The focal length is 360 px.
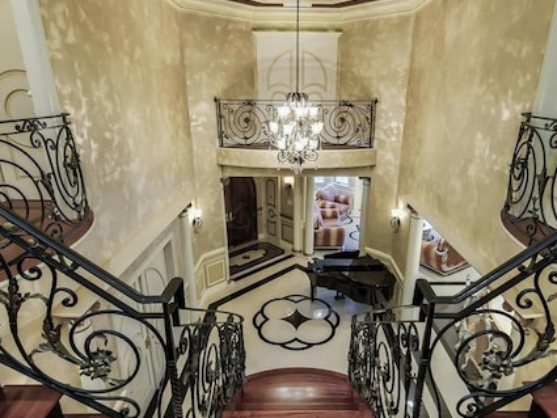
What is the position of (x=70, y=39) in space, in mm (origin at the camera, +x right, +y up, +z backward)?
(-1870, 1541, -3420)

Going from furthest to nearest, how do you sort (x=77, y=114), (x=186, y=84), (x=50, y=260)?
(x=186, y=84) > (x=77, y=114) > (x=50, y=260)

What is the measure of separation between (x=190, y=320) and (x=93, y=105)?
4082mm

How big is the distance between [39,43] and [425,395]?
6.15 meters

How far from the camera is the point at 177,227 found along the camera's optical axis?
631 cm

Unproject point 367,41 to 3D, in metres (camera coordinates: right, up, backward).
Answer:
(1.67, 3.09, -6.39)

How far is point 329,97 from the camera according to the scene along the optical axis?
711 centimetres

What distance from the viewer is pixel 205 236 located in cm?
718

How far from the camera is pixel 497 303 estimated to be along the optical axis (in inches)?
170

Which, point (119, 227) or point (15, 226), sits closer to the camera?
point (15, 226)

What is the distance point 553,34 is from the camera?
8.69ft

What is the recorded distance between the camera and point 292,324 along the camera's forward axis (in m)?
6.76

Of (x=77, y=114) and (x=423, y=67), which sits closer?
(x=77, y=114)

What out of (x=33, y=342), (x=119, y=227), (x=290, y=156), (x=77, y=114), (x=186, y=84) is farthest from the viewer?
(x=186, y=84)

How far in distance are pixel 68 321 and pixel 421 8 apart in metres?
6.22

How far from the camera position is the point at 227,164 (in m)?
6.83

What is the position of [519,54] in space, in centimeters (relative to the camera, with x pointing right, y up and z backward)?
(225, 144, -309)

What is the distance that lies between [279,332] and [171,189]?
317cm

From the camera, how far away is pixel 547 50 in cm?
271

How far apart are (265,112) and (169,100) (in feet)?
6.46

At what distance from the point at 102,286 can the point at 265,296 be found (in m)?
4.20

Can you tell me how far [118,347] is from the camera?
434 cm

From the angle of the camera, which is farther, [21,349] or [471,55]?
[471,55]
